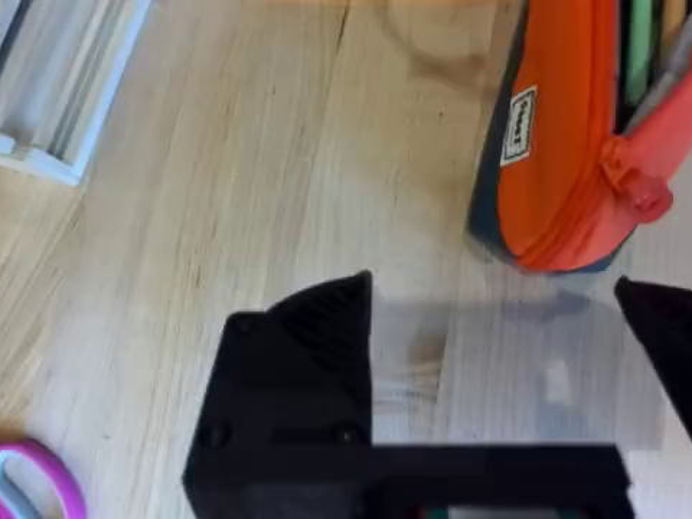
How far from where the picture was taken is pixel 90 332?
319 mm

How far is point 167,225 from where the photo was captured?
323 mm

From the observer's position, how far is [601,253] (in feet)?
0.764

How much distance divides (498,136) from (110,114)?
241 millimetres

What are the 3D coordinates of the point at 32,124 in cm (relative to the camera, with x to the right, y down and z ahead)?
(-18.6, -8.0, 32.4)

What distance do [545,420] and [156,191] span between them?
0.854 feet

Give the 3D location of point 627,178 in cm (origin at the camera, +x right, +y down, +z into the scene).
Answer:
(11.2, -3.2, 20.2)

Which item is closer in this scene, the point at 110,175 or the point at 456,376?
the point at 456,376

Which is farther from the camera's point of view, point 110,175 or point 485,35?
point 110,175

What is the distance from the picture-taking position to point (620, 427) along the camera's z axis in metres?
0.264

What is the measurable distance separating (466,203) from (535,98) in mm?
71

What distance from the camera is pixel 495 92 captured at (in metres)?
0.306

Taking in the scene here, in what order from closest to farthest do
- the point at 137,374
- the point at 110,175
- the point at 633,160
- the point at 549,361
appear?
the point at 633,160, the point at 549,361, the point at 137,374, the point at 110,175

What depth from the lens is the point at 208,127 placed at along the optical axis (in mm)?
330

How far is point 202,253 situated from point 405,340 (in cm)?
13.0

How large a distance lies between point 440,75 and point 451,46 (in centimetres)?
2.0

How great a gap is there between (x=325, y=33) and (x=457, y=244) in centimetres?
15.7

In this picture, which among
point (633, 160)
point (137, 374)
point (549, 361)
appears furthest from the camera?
point (137, 374)

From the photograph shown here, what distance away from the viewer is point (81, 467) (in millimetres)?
305

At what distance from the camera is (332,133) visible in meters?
0.317

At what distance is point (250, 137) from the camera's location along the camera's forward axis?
1.066ft

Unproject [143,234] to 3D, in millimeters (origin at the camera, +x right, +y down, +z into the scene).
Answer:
(-122, -15, 324)

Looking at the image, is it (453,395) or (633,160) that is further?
(453,395)
